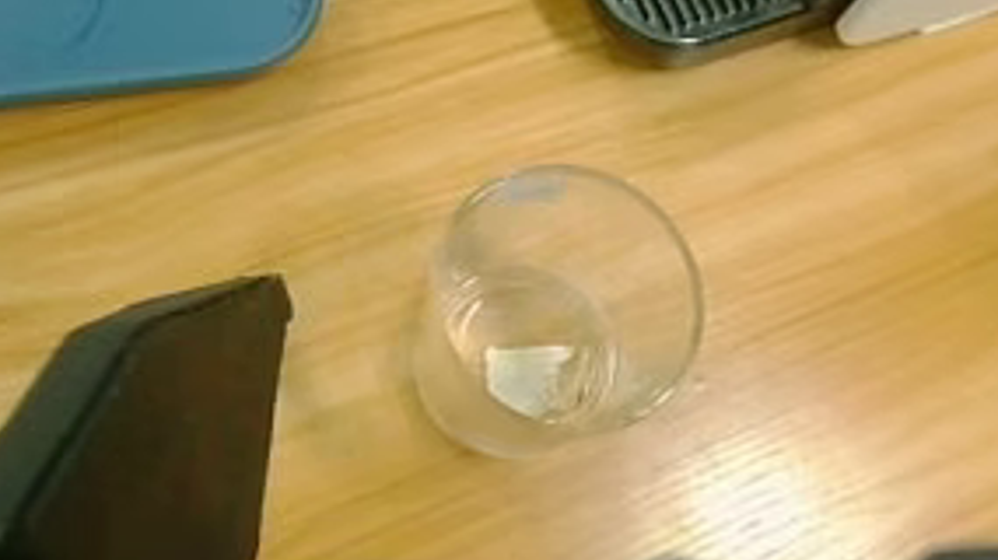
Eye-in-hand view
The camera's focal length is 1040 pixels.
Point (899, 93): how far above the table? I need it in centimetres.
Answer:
0.0 cm
